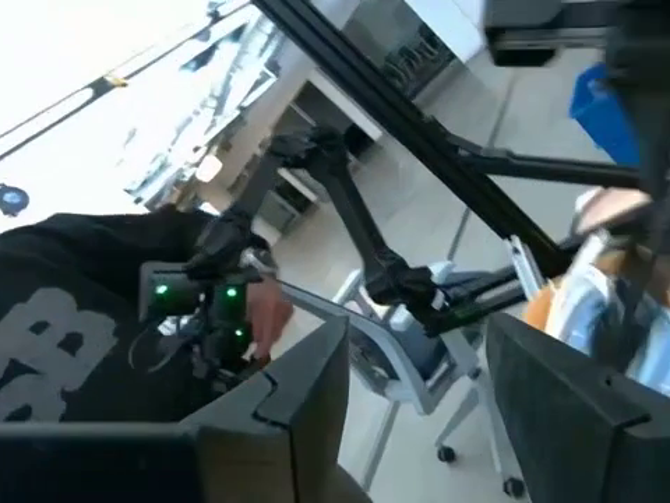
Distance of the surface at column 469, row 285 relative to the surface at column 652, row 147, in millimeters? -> 598 mm
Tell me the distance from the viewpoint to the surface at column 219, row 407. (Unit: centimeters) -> 6.4 cm
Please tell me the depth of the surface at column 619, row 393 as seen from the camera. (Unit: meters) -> 0.062 m
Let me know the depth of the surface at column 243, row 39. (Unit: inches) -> 160.2 in
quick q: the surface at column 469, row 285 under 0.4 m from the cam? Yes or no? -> No
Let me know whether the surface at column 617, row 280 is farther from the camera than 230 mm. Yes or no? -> Yes
